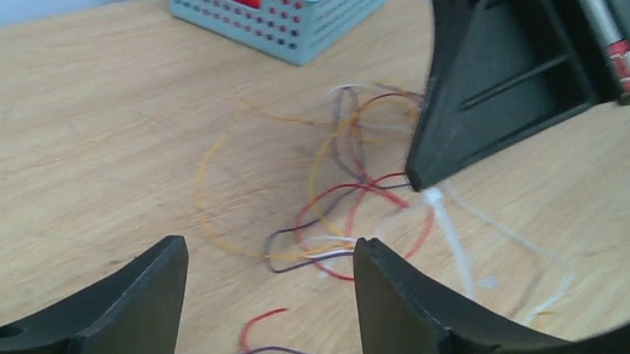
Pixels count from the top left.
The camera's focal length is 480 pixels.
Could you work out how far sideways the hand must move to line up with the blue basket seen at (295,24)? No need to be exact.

Should be 0.04 m to the right.

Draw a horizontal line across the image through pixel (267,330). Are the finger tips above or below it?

In the image, the finger tips are above pixel (267,330).

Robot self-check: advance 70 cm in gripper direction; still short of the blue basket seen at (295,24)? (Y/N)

N

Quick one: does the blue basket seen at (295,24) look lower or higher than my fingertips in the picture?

The blue basket seen at (295,24) is higher in the picture.

